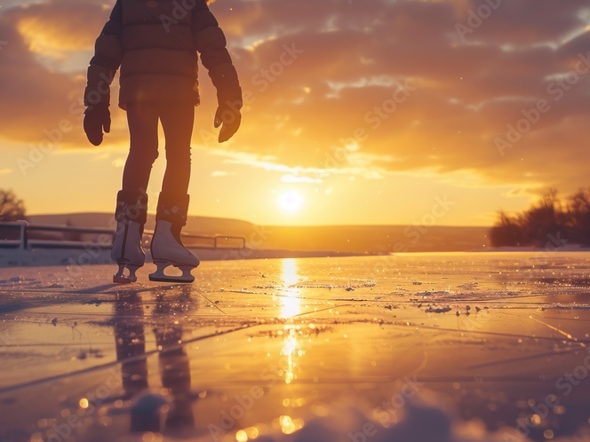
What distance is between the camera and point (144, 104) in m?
4.53

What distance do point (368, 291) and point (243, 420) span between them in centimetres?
333

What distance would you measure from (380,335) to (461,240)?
2375 inches

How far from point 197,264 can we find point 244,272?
10.4 feet

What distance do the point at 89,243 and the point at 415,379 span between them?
15.3 m

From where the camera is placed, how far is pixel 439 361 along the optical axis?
5.72 feet

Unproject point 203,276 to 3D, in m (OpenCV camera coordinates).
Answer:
(-0.97, 0.59, 6.69)

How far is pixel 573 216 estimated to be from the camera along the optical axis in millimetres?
32343

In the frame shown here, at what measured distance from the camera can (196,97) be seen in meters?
4.66

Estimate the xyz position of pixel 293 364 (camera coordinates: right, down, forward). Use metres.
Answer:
(0.00, 0.39, 1.72)

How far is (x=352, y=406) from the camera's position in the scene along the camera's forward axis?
48.6 inches

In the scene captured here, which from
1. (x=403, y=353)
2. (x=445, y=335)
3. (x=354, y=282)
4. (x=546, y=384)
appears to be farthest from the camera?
(x=354, y=282)

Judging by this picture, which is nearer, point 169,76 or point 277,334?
point 277,334

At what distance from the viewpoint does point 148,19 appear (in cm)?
455

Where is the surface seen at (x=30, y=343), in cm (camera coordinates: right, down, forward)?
(-89, 41, 214)

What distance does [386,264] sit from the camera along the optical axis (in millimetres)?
11110

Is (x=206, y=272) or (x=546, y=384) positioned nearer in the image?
(x=546, y=384)

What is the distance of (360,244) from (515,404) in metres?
55.8

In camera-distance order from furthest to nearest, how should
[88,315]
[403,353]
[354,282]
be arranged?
[354,282]
[88,315]
[403,353]

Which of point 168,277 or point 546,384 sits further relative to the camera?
point 168,277

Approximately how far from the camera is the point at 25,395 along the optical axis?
1.41m

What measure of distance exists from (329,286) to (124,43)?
7.84ft

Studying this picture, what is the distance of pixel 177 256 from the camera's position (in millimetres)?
4598
